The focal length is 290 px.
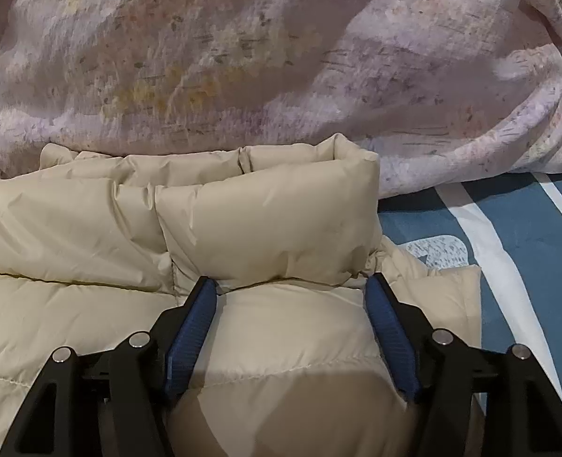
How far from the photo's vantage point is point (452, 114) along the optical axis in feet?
0.404

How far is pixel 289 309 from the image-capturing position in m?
0.102

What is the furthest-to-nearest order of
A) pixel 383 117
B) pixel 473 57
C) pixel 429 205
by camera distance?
pixel 429 205 → pixel 383 117 → pixel 473 57

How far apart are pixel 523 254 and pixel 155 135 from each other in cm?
23.5

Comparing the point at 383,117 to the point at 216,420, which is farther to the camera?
the point at 383,117

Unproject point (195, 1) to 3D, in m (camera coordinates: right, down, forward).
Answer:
(-0.035, -0.087, 0.083)

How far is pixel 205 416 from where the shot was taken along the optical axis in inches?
2.81

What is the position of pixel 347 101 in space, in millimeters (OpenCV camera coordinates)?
(30, -58, 121)

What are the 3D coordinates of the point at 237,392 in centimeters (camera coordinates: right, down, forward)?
(-1.4, 5.1, 7.9)

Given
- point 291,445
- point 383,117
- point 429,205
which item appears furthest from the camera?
point 429,205

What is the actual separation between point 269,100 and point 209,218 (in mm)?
63

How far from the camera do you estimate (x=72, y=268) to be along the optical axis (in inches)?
3.99

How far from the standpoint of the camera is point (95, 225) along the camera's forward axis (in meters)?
0.104

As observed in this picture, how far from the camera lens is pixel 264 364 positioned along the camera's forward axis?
0.086 m

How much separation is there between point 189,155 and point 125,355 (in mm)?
99

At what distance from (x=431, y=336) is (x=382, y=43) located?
4.37 inches

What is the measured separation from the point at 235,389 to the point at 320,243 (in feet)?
0.190

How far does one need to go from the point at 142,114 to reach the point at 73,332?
0.103m

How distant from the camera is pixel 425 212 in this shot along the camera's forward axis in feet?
0.532

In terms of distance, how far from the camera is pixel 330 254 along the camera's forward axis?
10.6cm

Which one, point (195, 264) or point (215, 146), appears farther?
point (215, 146)

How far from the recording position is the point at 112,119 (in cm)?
12.1

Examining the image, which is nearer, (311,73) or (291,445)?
(291,445)
